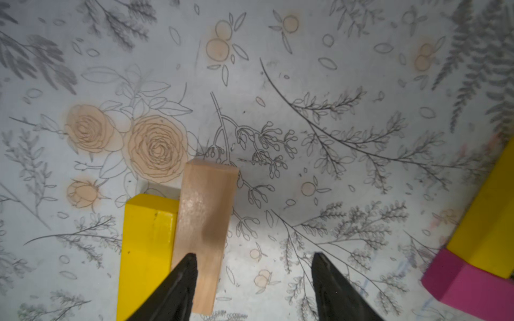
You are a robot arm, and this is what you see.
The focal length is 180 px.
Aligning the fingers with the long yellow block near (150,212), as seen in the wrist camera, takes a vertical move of 0.018 m up.
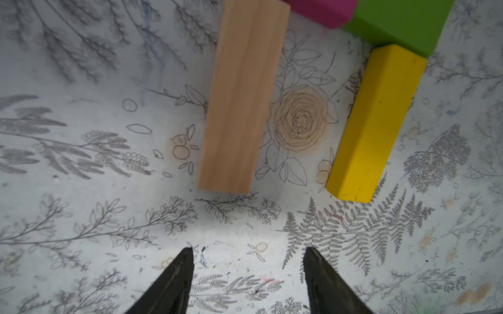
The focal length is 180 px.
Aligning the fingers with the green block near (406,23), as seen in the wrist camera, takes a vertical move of 0.106 m up.
